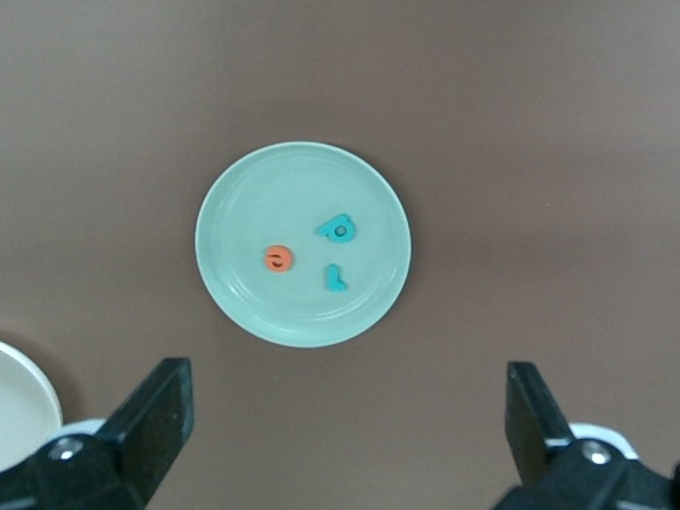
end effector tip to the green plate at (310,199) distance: 35.5cm.
